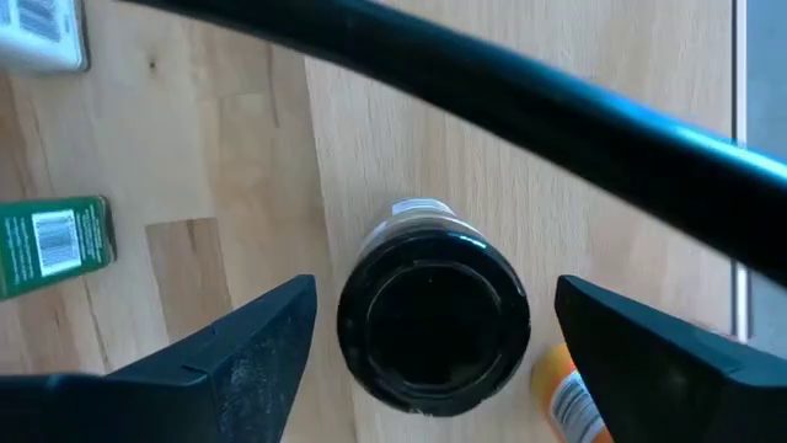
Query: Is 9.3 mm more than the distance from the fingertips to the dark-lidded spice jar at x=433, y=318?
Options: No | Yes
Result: No
